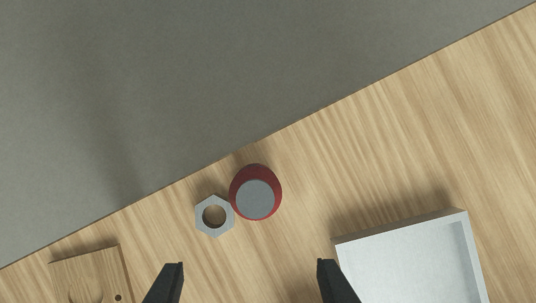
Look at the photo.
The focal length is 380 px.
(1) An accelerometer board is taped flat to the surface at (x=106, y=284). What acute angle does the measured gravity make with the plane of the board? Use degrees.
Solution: 90
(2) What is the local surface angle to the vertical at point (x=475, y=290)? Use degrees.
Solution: 0
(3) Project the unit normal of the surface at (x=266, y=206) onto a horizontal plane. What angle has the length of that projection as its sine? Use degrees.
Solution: 0
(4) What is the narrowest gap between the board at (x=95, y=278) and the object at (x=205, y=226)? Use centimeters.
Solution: 8
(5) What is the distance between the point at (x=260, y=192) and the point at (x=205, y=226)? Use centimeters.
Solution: 12
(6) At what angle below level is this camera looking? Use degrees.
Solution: 88
